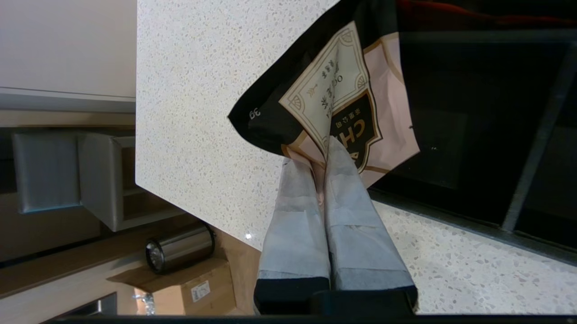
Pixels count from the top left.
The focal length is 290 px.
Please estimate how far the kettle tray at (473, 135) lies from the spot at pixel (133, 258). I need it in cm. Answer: 206.3 centimetres
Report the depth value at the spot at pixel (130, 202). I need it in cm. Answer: 165.1 centimetres
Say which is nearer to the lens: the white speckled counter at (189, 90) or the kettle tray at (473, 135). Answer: the kettle tray
